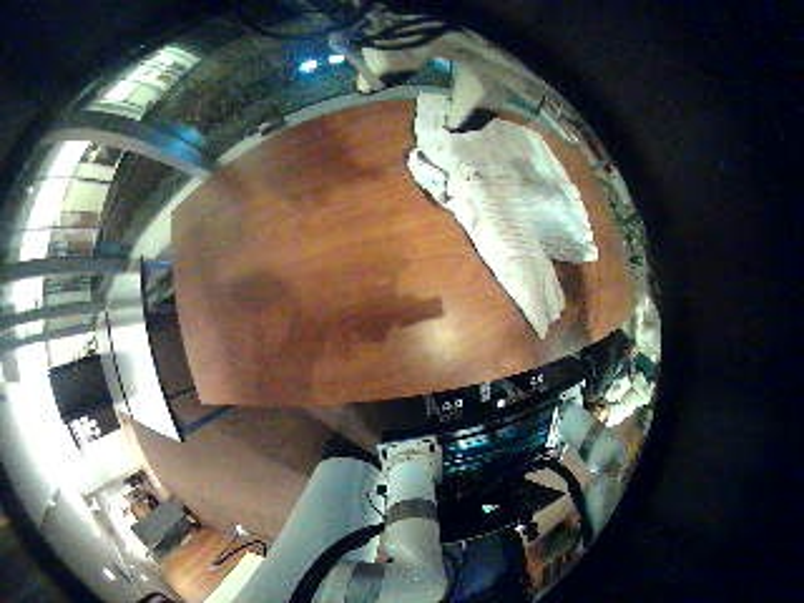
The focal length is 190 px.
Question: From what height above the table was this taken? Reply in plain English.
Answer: The lens's height over the table is 31 centimetres.

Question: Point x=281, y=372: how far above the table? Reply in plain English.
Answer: Relative to the table, the height of point x=281, y=372 is 0 centimetres.

